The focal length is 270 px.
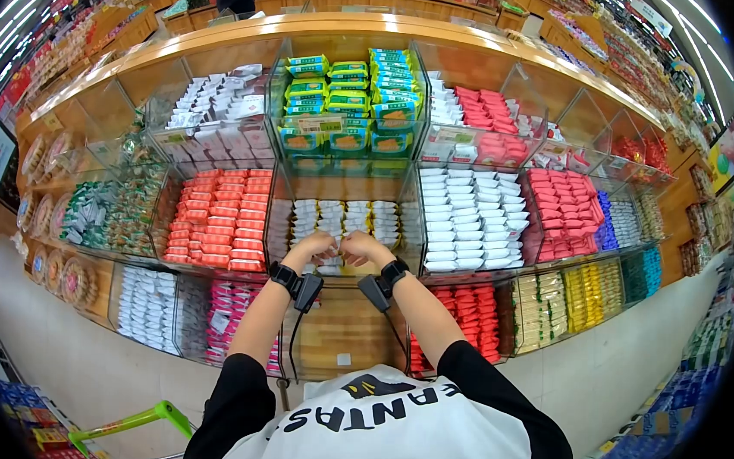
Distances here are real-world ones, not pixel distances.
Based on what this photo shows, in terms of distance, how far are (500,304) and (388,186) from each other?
473 mm

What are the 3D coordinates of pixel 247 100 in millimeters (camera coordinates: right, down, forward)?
(-234, -250, 438)

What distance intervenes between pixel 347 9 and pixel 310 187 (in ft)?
1.979

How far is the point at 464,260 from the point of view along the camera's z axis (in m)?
0.505

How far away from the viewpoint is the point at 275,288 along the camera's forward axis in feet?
1.339

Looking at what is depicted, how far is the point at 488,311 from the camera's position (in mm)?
679

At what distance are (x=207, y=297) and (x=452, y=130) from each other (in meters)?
0.811

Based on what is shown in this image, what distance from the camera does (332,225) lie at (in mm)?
676

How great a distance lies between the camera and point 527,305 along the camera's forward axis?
2.096 ft

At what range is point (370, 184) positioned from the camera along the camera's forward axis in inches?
28.75

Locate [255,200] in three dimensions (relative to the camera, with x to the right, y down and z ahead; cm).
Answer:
(-23.4, -5.8, 51.9)

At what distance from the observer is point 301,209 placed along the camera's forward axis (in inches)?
27.07

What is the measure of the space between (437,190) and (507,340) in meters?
0.500

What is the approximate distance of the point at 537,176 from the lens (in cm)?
55.4

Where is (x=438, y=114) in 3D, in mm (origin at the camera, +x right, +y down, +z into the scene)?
(156, -243, 515)

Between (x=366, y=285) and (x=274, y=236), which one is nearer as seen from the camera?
(x=366, y=285)

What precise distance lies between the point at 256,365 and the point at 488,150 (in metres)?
0.624

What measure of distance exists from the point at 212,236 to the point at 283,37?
0.466 metres

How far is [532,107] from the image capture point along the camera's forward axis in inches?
26.57
